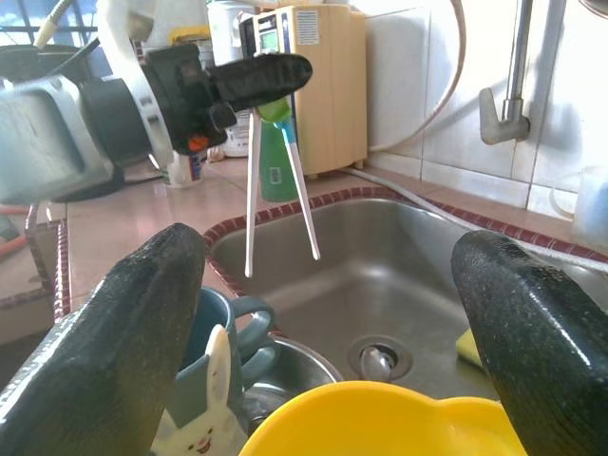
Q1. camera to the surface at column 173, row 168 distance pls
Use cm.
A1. The scene depth at the surface at column 173, row 168 is 69 cm.

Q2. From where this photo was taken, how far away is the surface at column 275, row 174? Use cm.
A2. Measured from the camera, the surface at column 275, row 174 is 59 cm away.

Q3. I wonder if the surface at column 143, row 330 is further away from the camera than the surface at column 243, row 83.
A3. no

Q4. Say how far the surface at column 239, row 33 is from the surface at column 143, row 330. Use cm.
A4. The actual distance between the surface at column 239, row 33 and the surface at column 143, row 330 is close to 79 cm.

